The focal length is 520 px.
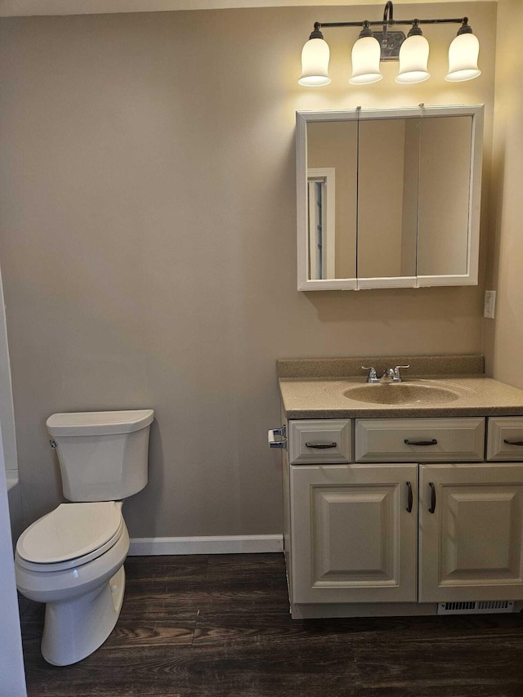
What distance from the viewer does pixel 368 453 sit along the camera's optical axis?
1926 mm

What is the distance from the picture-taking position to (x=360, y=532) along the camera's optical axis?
195 cm

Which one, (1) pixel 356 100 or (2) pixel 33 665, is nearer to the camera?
(2) pixel 33 665

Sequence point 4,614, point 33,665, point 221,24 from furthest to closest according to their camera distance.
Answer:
point 221,24 > point 33,665 > point 4,614

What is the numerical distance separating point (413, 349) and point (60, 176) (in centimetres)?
177

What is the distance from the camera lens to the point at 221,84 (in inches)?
89.0

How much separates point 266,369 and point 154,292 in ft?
2.06

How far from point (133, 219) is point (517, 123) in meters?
1.64

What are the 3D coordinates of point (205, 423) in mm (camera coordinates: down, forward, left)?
(356, 2486, 265)

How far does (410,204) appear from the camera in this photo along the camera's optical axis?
7.38ft

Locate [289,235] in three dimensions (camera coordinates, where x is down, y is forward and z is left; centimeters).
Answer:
(-51, 236, -13)

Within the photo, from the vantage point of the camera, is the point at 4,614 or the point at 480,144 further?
the point at 480,144

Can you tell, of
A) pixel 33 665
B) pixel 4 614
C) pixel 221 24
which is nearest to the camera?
pixel 4 614

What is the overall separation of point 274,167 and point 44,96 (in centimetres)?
103

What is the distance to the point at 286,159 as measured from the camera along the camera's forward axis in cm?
231

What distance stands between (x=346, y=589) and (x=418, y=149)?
5.92ft

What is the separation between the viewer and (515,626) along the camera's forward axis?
78.9 inches

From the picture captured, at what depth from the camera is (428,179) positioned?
224cm

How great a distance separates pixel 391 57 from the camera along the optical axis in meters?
2.18

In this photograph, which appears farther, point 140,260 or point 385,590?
point 140,260

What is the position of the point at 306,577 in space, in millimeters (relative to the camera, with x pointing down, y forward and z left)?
(861, 1973, -171)

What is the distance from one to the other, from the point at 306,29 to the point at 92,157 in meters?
1.07

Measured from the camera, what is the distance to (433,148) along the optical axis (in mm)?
2221
